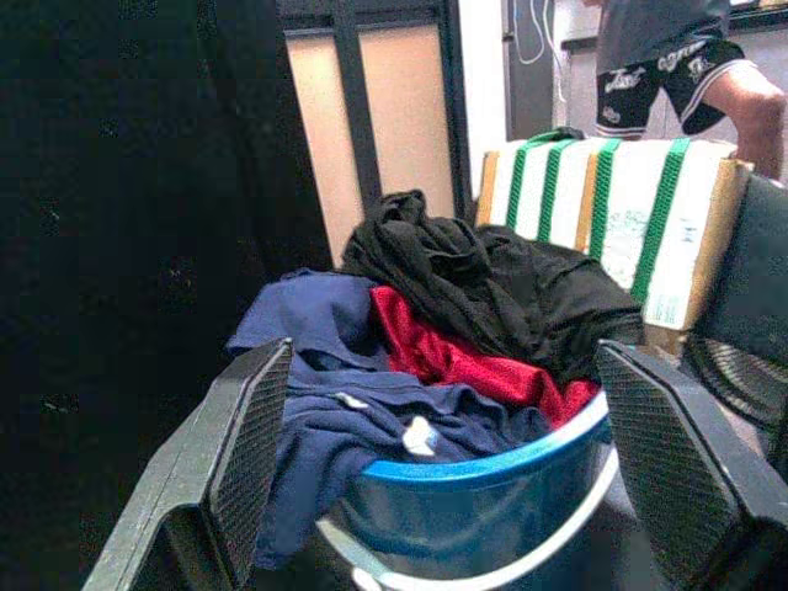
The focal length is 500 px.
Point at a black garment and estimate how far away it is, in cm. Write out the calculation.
Location: (534, 302)
Opposite edges: (354, 232), (632, 343)
Apparent size = √((632 - 354)² + (343 - 232)²) = 299 px
Real size ≈ 26.1 cm
Depth = focal length · real size / apparent size = 500 · 26.1 / 299 = 43.6 cm
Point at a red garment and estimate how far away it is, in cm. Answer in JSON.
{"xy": [436, 357], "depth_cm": 43.7}
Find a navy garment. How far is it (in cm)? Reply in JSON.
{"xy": [351, 409], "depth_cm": 33.6}
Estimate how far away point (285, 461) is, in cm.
31.9
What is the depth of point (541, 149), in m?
0.514
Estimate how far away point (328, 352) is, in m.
0.397
